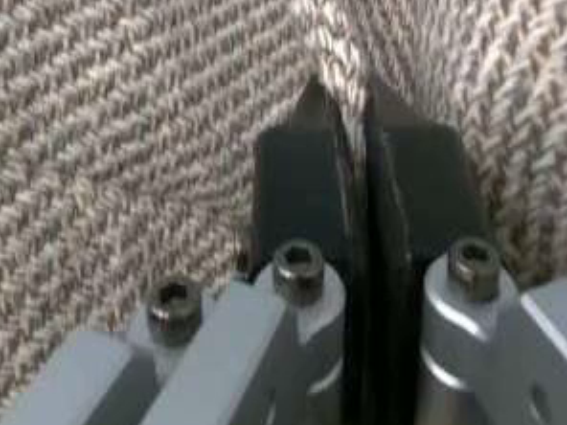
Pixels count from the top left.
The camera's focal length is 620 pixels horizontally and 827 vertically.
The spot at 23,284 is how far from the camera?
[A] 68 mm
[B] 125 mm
B
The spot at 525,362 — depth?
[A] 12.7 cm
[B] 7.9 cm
B
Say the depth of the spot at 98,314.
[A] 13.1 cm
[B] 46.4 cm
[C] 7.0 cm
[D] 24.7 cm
A
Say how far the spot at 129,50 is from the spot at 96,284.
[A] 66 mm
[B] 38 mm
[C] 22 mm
B
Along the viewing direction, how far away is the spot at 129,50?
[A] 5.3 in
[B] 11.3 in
A
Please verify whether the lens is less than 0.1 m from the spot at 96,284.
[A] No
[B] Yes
A
